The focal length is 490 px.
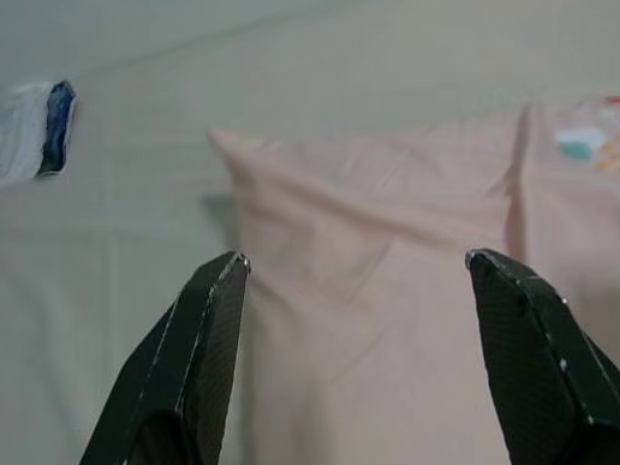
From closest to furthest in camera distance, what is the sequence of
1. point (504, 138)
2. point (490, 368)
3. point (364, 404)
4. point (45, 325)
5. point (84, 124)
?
point (490, 368)
point (364, 404)
point (504, 138)
point (45, 325)
point (84, 124)

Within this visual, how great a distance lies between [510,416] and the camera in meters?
0.088

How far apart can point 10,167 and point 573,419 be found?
79.5 centimetres

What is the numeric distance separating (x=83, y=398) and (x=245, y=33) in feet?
1.937

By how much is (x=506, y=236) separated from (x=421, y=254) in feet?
0.176

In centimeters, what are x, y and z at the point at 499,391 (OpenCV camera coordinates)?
(3.6, 3.0, 9.3)

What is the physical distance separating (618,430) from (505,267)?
3.8 cm

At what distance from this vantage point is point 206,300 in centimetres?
8.5

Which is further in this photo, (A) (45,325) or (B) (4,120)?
(B) (4,120)

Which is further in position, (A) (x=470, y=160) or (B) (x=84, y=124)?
(B) (x=84, y=124)

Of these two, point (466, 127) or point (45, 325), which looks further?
point (45, 325)

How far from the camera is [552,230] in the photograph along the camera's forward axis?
296 millimetres

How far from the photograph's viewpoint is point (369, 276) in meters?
0.311

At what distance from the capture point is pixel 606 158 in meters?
0.332

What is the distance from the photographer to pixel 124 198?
0.614 meters

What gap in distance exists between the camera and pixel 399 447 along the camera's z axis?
0.853 ft

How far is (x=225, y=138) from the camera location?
42.4 cm

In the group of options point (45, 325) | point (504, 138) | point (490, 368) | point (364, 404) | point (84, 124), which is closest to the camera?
point (490, 368)

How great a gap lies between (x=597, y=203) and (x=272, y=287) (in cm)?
21.7

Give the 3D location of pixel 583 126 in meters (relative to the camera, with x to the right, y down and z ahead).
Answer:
(0.204, -0.079, 0.355)

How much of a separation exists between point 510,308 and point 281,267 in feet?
0.843

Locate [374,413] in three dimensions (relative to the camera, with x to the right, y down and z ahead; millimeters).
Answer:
(35, 99, 270)

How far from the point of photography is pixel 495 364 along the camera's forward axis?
0.316ft
